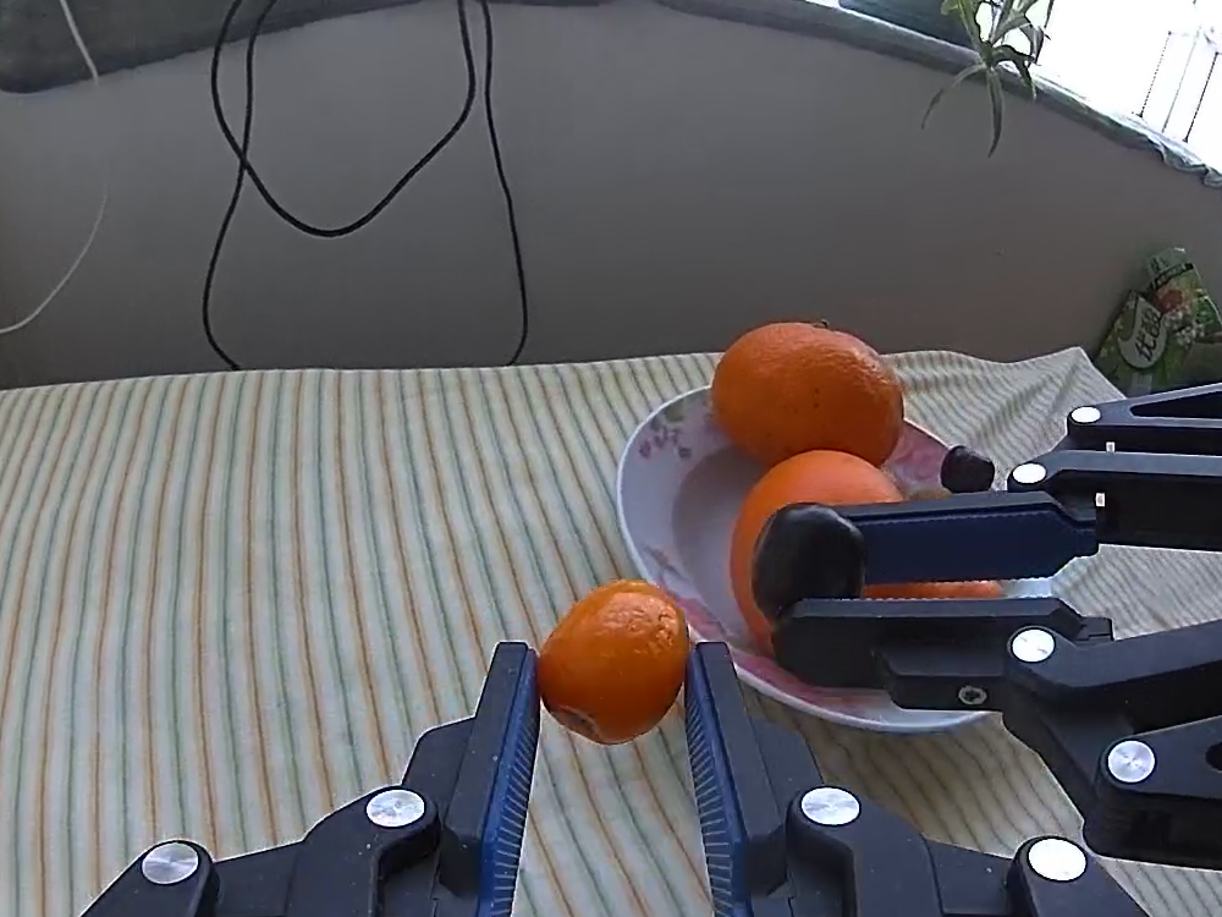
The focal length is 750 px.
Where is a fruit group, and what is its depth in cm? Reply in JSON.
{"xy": [793, 384], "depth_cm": 25.7}
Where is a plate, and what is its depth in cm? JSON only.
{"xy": [684, 483], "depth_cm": 29.1}
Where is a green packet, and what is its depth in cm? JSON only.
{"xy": [1166, 340], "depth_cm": 72.4}
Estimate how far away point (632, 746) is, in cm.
22.1
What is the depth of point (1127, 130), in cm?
60.0
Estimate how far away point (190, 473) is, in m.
0.267
